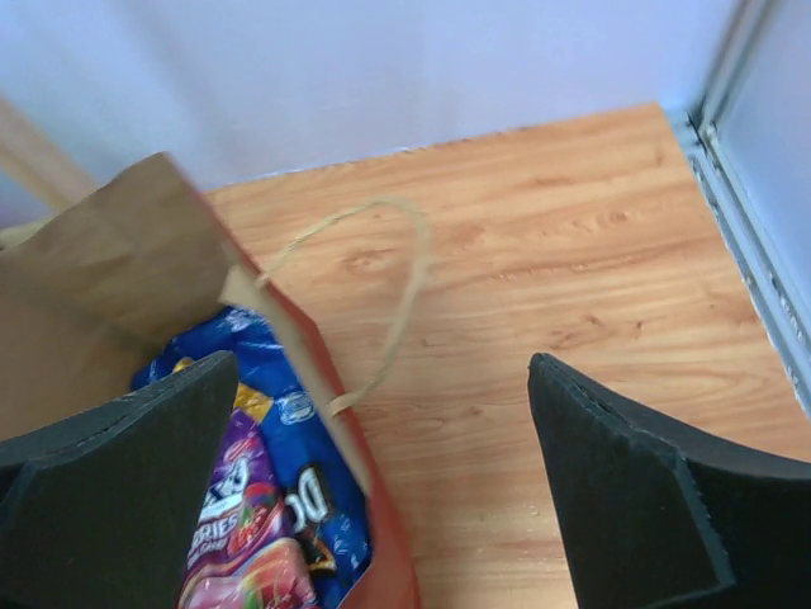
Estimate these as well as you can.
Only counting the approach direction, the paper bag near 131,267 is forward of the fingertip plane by 14.9 centimetres.
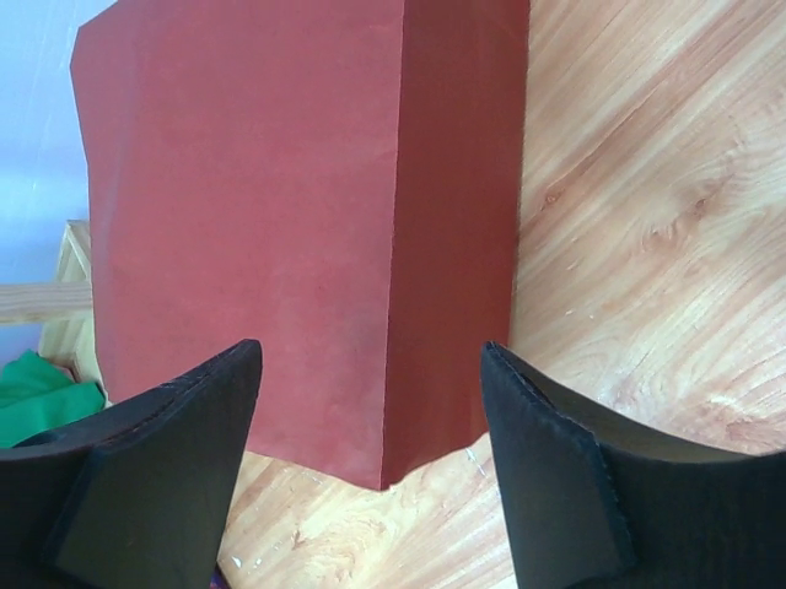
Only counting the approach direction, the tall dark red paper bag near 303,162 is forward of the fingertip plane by 9.6 centimetres.
